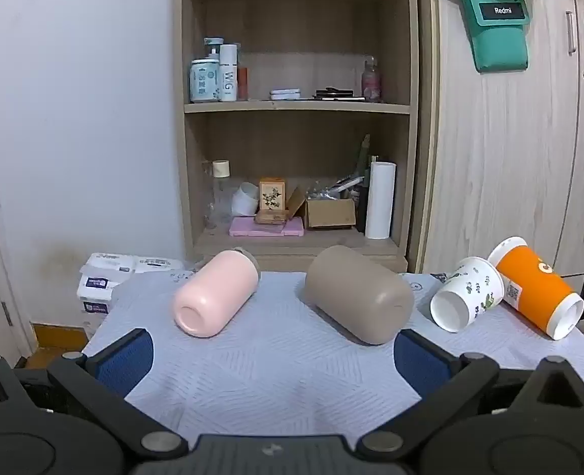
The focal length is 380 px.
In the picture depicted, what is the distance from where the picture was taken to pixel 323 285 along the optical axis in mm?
394

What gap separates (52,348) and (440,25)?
66.78 inches

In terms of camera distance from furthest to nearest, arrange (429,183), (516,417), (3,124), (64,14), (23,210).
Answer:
1. (23,210)
2. (3,124)
3. (64,14)
4. (429,183)
5. (516,417)

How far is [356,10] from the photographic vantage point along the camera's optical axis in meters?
0.87

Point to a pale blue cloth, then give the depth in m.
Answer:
(275,372), 0.331 m

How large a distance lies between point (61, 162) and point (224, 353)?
104.1 centimetres

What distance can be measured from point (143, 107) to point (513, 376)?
3.725ft

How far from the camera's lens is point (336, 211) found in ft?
2.96

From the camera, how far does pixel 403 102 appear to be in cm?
74.9

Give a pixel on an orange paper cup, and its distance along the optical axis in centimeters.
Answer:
(538,292), 37.7 centimeters

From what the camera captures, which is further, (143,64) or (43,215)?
(43,215)

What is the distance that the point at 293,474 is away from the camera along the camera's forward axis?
52 millimetres

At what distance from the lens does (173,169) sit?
3.544 feet

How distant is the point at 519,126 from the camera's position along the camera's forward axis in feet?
2.17

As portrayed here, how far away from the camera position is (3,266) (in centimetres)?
110.9

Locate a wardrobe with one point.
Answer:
[518,135]

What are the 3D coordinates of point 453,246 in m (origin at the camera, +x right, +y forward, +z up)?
(0.346, 0.755, -0.018)

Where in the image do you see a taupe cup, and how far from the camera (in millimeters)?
[358, 300], 358 millimeters

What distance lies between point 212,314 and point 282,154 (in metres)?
0.72

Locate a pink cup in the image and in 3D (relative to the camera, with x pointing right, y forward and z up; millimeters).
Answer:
(214,300), at (-76, 364, -62)

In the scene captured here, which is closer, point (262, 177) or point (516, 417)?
point (516, 417)

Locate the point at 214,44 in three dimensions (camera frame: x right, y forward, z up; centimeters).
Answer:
(-16.1, 73.0, 41.9)
